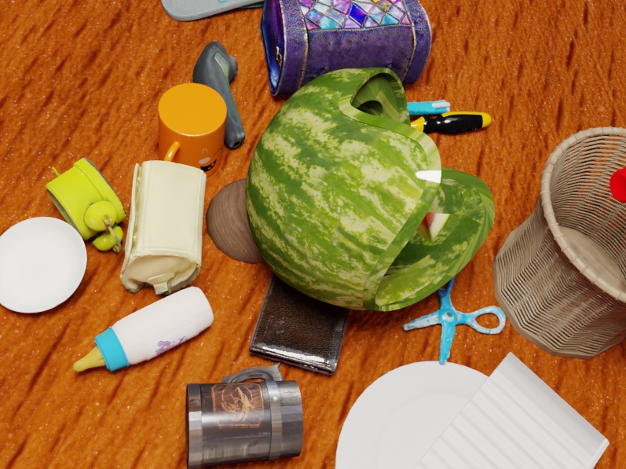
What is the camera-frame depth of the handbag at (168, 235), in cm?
78.3
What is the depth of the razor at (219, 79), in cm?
94.2
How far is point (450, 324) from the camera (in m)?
0.857
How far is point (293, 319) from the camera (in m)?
0.794
